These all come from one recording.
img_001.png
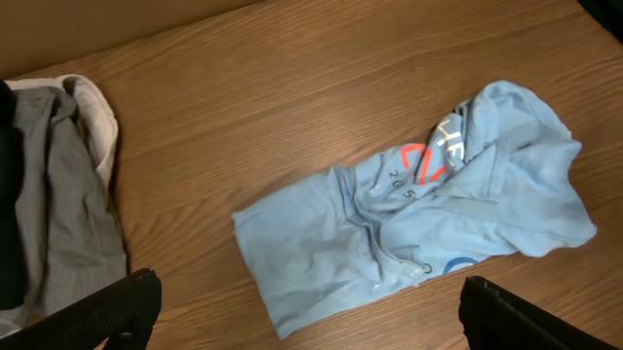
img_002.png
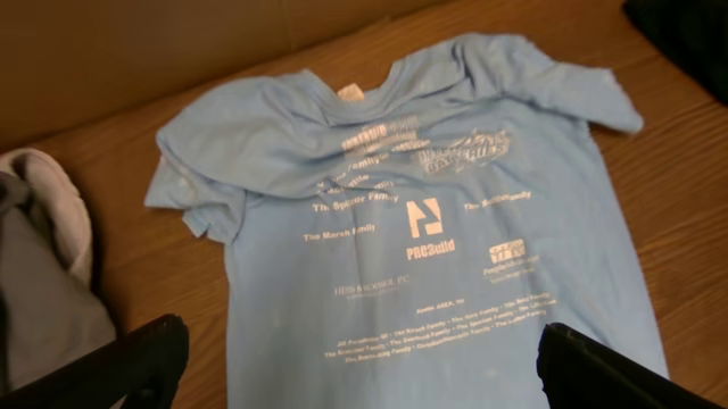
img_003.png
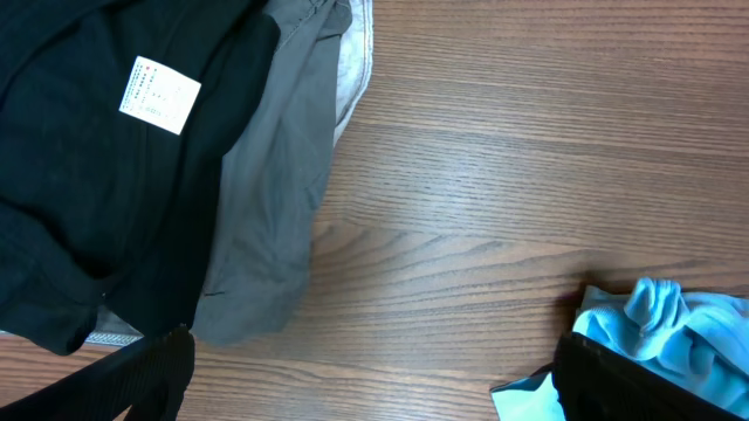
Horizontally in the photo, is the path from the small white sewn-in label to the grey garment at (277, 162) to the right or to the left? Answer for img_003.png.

right

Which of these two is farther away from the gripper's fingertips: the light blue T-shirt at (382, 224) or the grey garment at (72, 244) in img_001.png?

grey garment

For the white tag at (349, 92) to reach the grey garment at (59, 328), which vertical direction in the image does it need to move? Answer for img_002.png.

down

